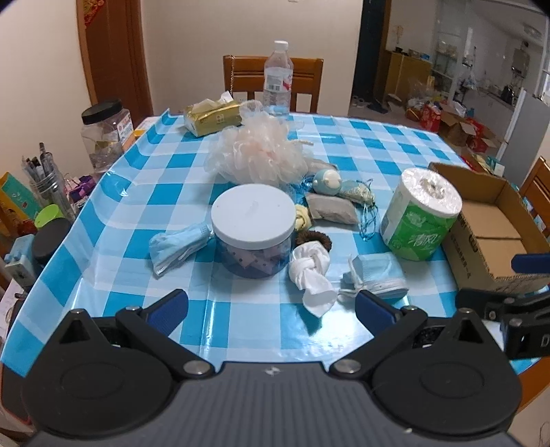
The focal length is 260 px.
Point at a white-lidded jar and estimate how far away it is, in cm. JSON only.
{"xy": [253, 218], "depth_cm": 28.5}
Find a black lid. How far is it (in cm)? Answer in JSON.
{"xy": [106, 109], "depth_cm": 37.6}
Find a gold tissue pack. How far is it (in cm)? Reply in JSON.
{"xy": [207, 117], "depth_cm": 54.7}
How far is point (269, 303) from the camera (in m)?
0.290
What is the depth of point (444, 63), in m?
2.704
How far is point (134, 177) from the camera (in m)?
0.451
